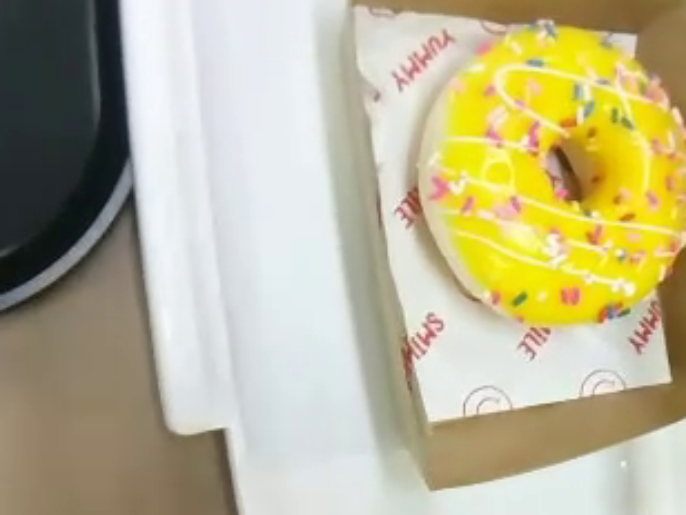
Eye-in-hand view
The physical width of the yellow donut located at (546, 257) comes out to 8.9 centimetres.
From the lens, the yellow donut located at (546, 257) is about 22.7 centimetres away.
